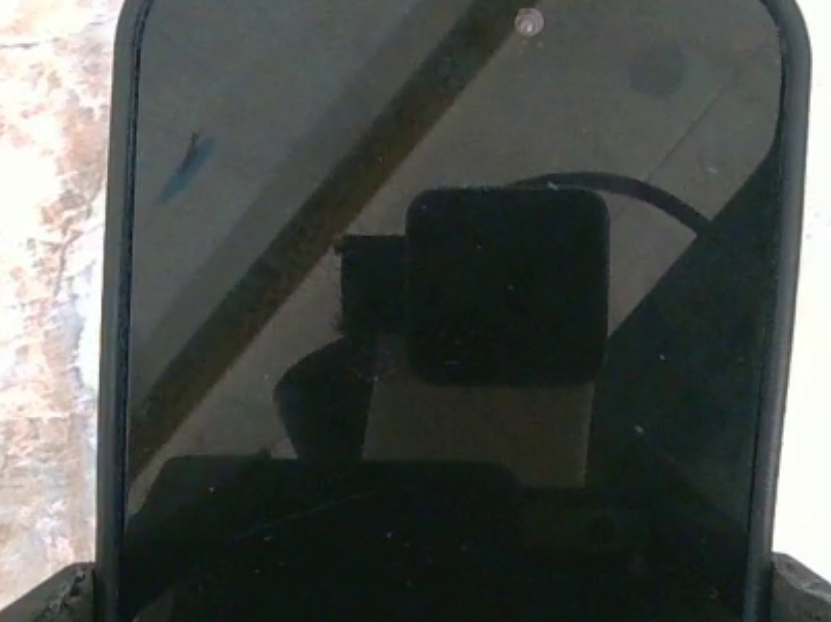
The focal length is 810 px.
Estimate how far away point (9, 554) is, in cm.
10.1
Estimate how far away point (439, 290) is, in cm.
9.1
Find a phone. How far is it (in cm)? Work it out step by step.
Position in the image: (453, 193)
Endpoints: (103, 368), (785, 390)
Apparent size = √((785 − 103)² + (390 − 368)²) = 682 px
Actual size ≈ 7.8 cm
Depth = focal length × actual size / apparent size = 810 × 7.8 / 682 = 9.3 cm
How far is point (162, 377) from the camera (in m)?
0.09
